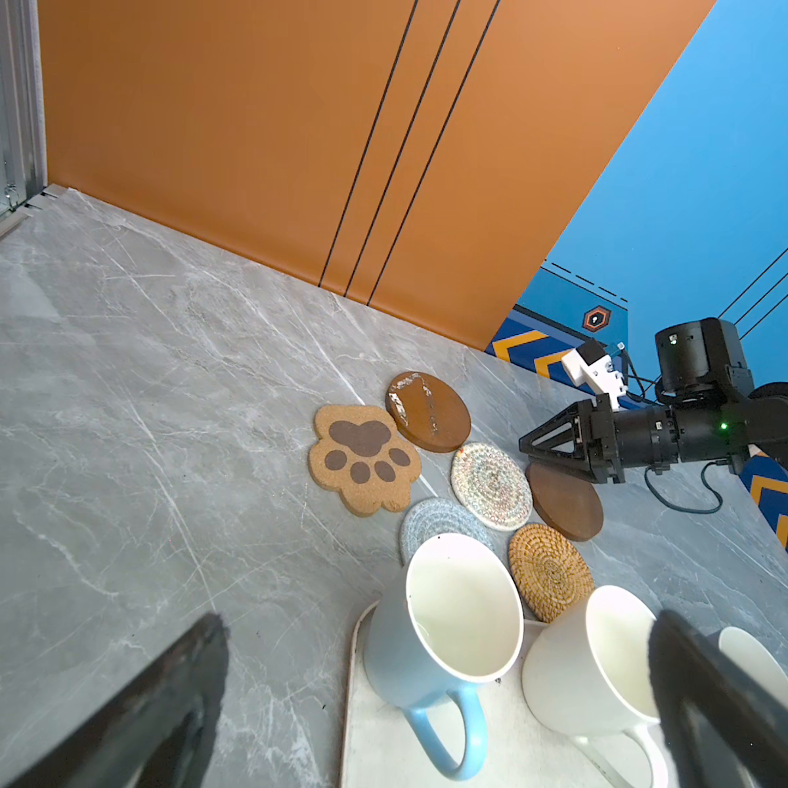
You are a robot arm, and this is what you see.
How much should the hand move up or down, in its own frame, to line up with the tray located at (385, 750)? Answer: Down 0.245m.
How much should the hand move up or down, in its own frame, to line up with the cream cup located at (593, 658)? Answer: Down 0.194m.
How much space is there between your fingertips and the light blue cup located at (444, 631)? Answer: 0.270m.
Identify whether the cream cup located at (593, 658) is left or right of the gripper in the image. Answer: Right.
Where along the depth axis is the cream cup located at (593, 658), counting from the camera? Answer: 0.292m.
